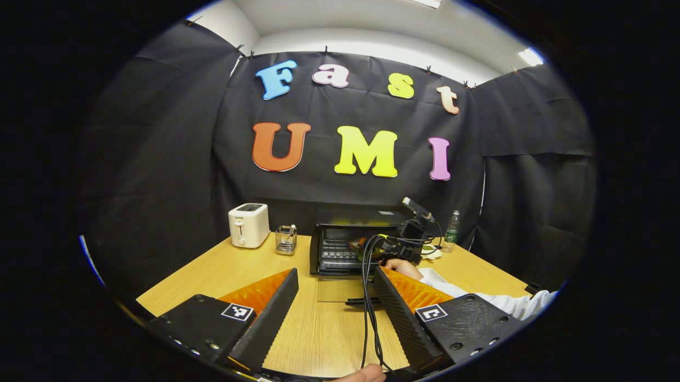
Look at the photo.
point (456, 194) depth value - 35 inches
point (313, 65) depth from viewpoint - 32 inches
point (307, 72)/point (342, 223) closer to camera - point (342, 223)
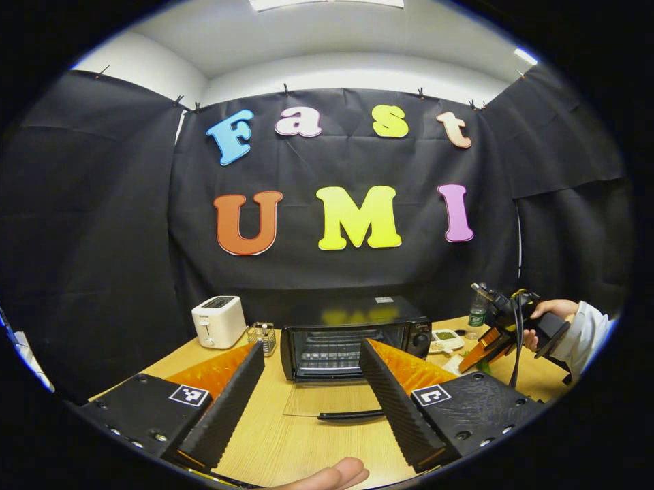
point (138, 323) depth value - 22 inches
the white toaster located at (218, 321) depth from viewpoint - 21 inches
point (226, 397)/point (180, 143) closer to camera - point (226, 397)
